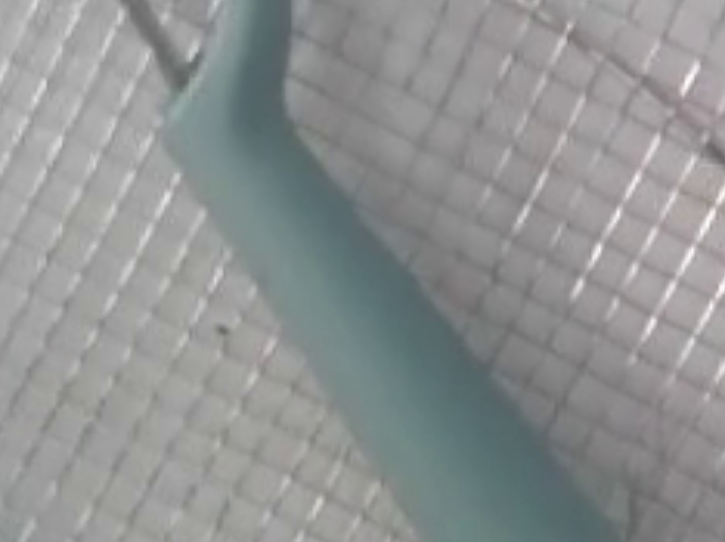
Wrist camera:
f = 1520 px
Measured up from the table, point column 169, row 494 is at 0.0 centimeters.
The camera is 23.6 centimeters above the table.
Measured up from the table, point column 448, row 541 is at 2.3 centimeters.
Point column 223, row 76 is 1.9 centimeters above the table.
